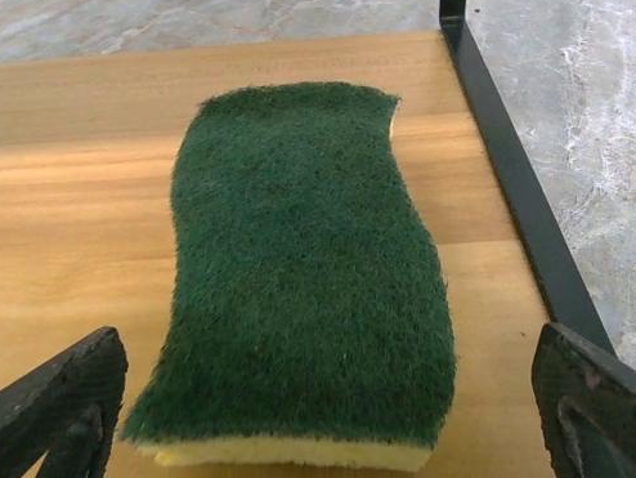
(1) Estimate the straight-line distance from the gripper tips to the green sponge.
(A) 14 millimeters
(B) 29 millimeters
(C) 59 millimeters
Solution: (A) 14 millimeters
